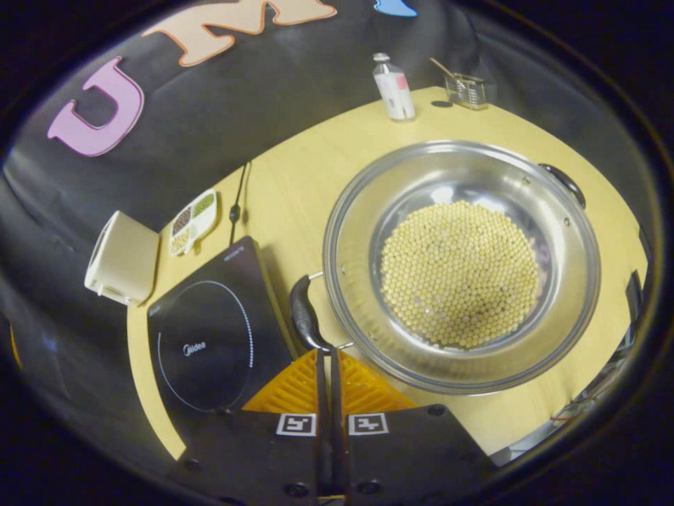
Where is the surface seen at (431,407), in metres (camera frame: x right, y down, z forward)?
(0.039, 0.070, 0.064)

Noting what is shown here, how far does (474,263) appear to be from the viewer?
222 mm

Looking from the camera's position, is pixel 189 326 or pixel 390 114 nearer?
pixel 189 326

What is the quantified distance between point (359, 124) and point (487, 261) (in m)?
0.421

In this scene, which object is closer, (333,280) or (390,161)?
(333,280)

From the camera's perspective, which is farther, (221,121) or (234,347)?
(221,121)

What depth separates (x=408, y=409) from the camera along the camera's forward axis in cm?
6.5

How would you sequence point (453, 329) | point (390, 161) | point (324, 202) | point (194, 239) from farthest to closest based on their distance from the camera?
point (194, 239), point (324, 202), point (390, 161), point (453, 329)

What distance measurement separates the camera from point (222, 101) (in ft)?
1.103

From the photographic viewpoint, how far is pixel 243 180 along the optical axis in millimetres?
471

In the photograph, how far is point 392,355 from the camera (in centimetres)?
16.5

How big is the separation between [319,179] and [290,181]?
0.210ft

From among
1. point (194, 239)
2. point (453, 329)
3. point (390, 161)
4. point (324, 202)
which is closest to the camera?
point (453, 329)

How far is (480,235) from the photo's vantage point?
0.232m

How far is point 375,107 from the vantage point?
466mm

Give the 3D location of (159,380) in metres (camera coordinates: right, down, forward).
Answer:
(-0.253, 0.209, 0.197)

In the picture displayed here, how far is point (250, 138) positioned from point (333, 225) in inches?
16.43

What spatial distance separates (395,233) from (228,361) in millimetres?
255

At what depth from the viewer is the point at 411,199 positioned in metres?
0.261

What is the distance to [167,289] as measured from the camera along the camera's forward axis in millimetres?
364

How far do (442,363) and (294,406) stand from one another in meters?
0.157

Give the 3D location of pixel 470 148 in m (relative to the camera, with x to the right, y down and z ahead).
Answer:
(0.158, -0.138, 0.203)

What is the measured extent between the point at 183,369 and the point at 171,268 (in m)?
0.285
